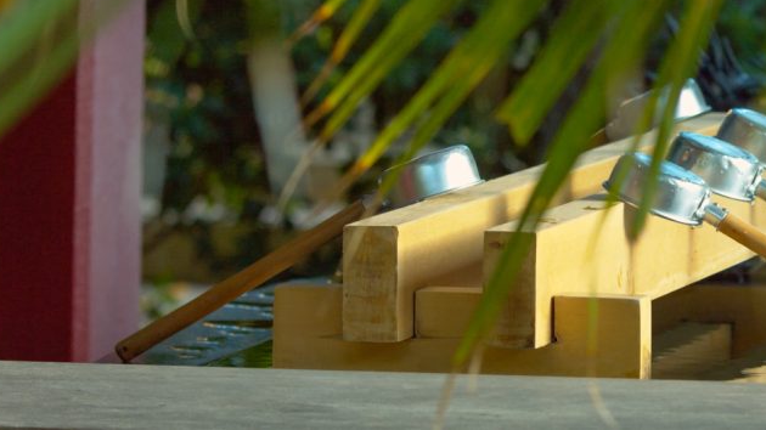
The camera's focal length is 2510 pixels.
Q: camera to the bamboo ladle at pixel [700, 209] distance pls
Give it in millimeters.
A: about 2358mm
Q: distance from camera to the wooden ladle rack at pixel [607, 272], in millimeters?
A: about 2405mm
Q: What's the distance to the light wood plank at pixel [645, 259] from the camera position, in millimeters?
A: about 2480mm
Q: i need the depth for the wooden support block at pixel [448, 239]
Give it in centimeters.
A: about 243.2cm
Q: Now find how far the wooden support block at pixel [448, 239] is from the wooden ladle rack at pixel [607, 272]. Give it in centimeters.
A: about 15.9cm
